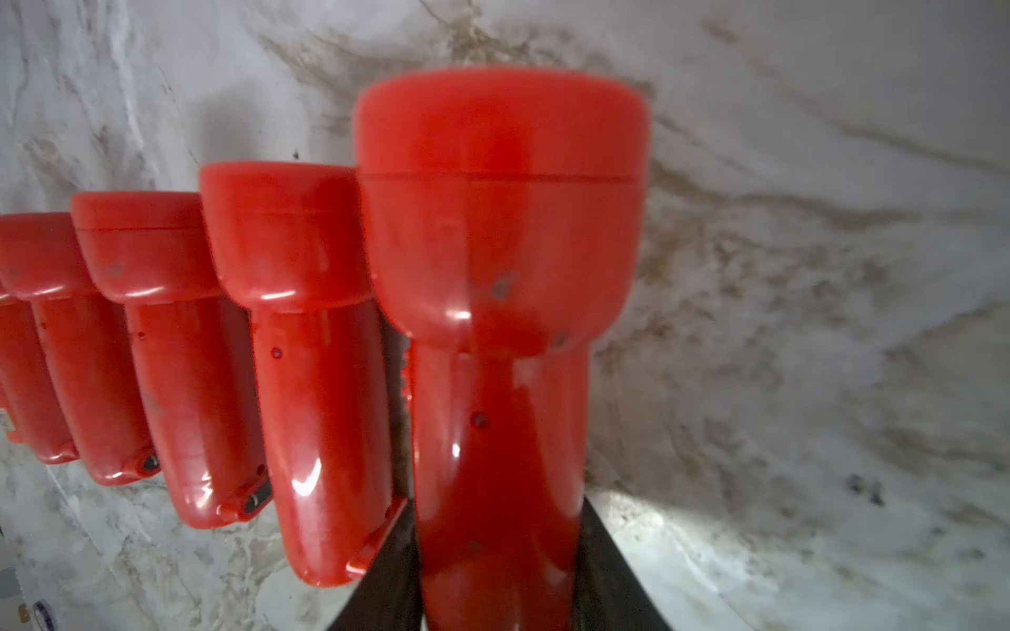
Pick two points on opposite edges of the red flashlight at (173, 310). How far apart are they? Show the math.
Physical span ~ 11.7 cm
Opposite edges: (131, 192), (249, 519)
Apparent span = sqrt((249 - 131)**2 + (519 - 192)**2) = 348 px
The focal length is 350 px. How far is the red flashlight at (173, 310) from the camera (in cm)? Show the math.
Depth = focal length * physical span / apparent span = 350 * 11.7 / 348 = 11.8 cm
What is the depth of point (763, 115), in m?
0.075
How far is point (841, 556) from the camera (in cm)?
8.2
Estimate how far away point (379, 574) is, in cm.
6.8
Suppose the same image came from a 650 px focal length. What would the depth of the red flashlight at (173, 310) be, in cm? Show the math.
Depth = focal length * physical span / apparent span = 650 * 11.7 / 348 = 21.9 cm
